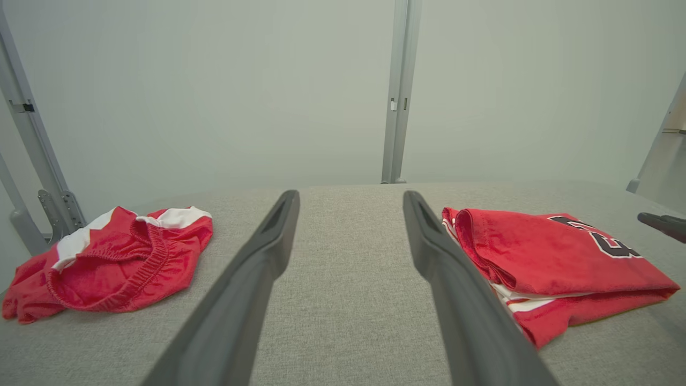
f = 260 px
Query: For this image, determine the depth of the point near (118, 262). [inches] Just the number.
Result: 10.8
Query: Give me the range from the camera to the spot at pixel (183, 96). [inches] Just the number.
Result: 27.8
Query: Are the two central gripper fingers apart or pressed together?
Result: The two central gripper fingers are apart.
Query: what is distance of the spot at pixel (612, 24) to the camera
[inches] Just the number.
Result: 28.6
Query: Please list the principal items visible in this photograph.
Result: Two red-and-white garments, gripper fingers, a grey surface, and pale panels.
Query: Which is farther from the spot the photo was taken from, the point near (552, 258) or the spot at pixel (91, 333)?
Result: point near (552, 258)
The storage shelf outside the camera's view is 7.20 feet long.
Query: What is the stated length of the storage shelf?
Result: The storage shelf is stated to be 7.20 feet long.
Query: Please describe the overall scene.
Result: Two red garments with white areas rest on a grey surface, one on the left and one on the right. Dark gripper fingers extend into the view from the bottom edge. Pale panels with metal framing stand in the background.
